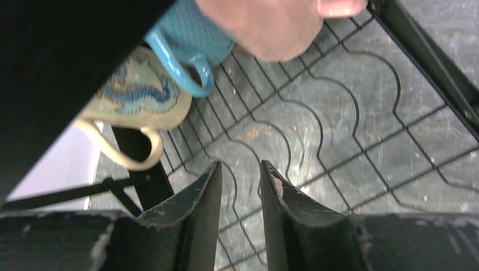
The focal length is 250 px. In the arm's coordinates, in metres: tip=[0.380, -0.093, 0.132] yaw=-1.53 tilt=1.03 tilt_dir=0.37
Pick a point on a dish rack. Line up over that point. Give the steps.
Dish rack: at (358, 118)
Going straight down, the gripper lands at: (294, 160)
Offset right in the image ≈ 0.062 m
Offset up in the image ≈ 0.040 m
Image right, in the arm's axes = (cos(yaw), sin(yaw)) = (cos(-1.53), sin(-1.53)) = (0.041, -0.999)
Image up, in the arm's axes = (-sin(yaw), cos(yaw)) = (0.999, 0.041)
Move = offset right * image right + offset up * image up = 0.062 * (0.041, -0.999) + 0.040 * (0.999, 0.041) = (0.043, -0.060) m
Target = tip + move = (0.380, -0.093) + (0.043, -0.060) = (0.423, -0.153) m
Distance to move = sqrt(0.043^2 + (-0.060)^2) = 0.074 m
Lined up before the move (within 0.02 m)? 0.074 >= 0.02, so no
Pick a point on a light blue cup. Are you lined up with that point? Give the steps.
Light blue cup: at (187, 40)
Going straight down, the gripper lands at: (294, 160)
Offset right in the image ≈ -0.075 m
Offset up in the image ≈ 0.110 m
Image right, in the arm's axes = (cos(yaw), sin(yaw)) = (cos(-1.53), sin(-1.53)) = (0.041, -0.999)
Image up, in the arm's axes = (-sin(yaw), cos(yaw)) = (0.999, 0.041)
Move = offset right * image right + offset up * image up = -0.075 * (0.041, -0.999) + 0.110 * (0.999, 0.041) = (0.107, 0.079) m
Target = tip + move = (0.380, -0.093) + (0.107, 0.079) = (0.487, -0.014) m
Distance to move = sqrt(0.107^2 + 0.079^2) = 0.133 m
Lined up (within 0.02 m)? 0.133 >= 0.02, so no
